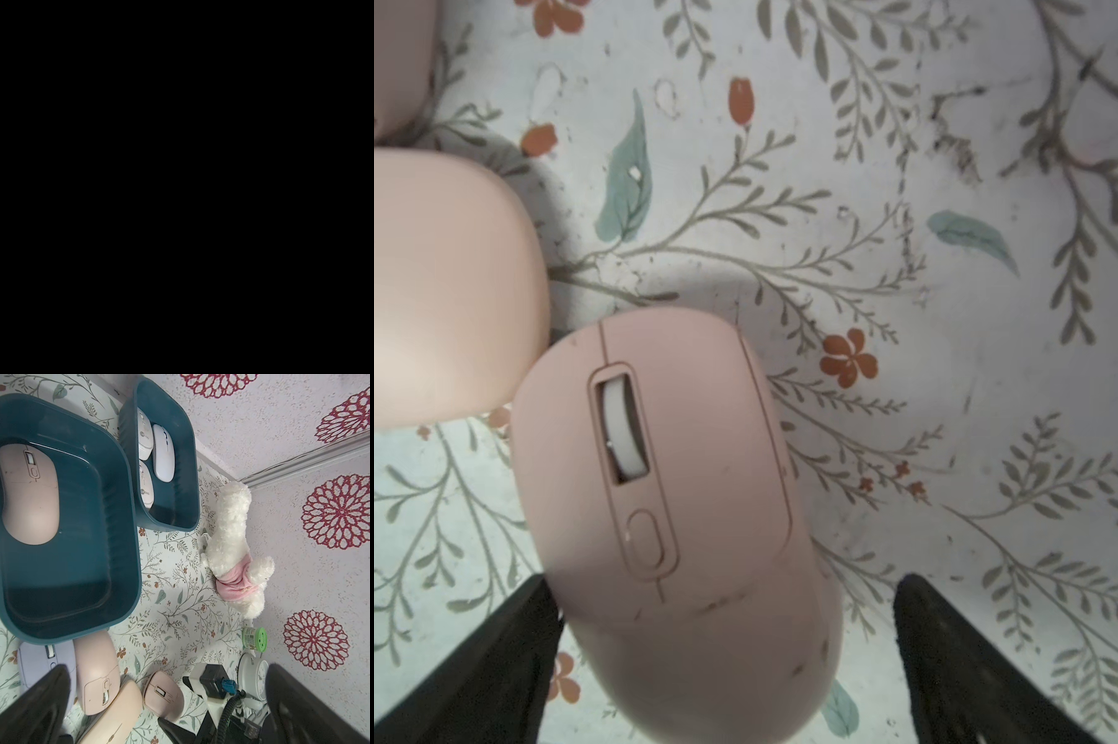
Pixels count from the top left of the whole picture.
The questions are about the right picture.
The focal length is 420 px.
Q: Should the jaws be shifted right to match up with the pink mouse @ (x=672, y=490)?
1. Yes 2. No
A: 2
